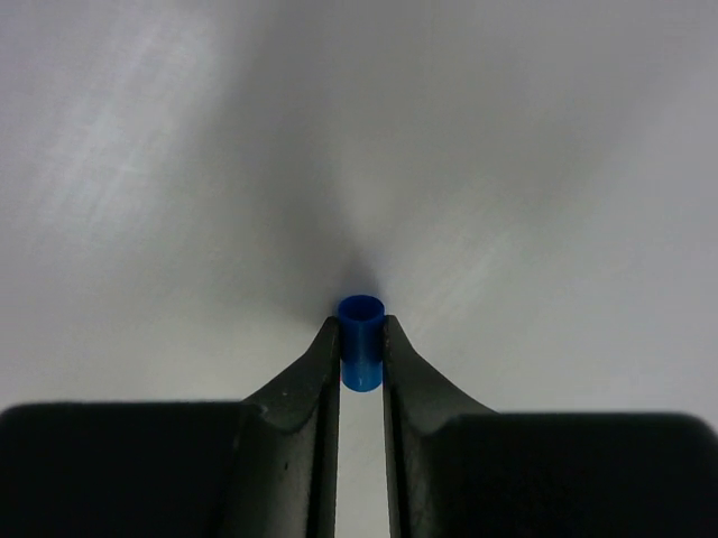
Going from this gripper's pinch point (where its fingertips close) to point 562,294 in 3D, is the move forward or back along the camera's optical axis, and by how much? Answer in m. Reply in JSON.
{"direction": "forward", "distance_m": 0.022}

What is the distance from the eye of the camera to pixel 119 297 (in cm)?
12.8

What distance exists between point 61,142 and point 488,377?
168 mm

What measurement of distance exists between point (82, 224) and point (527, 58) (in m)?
0.13

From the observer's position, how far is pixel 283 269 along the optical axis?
13.6 cm

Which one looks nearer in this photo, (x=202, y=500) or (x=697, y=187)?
(x=202, y=500)

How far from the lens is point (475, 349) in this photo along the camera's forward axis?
0.17 metres

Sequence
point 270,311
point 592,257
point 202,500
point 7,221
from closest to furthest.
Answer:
point 202,500 → point 7,221 → point 270,311 → point 592,257

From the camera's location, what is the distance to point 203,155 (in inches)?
4.46

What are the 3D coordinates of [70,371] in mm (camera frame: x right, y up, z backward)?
(-93, -32, -137)

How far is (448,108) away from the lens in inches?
4.82

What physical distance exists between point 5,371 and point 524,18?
0.18 meters

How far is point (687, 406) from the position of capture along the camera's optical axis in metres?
0.24

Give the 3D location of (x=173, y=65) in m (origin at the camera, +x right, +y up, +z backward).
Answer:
(-0.045, 0.048, -0.101)

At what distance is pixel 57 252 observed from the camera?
117 millimetres

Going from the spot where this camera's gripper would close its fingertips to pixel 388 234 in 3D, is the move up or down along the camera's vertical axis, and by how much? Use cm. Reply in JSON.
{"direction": "up", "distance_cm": 3.0}

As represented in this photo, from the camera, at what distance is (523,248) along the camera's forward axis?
6.09 inches

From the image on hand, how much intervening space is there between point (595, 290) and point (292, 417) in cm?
14.8

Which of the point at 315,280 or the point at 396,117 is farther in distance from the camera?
the point at 315,280

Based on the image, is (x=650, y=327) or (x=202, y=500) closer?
(x=202, y=500)

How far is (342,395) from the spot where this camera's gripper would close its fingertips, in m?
0.04

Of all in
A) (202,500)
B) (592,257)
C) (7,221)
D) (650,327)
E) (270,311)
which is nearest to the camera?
(202,500)

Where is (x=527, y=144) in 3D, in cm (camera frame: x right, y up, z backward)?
(5.0, 3.9, -13.4)

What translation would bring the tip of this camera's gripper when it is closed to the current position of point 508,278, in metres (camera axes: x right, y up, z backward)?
(0.054, 0.016, -0.011)

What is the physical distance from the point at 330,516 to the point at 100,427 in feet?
0.22

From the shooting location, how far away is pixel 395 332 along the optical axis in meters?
0.13
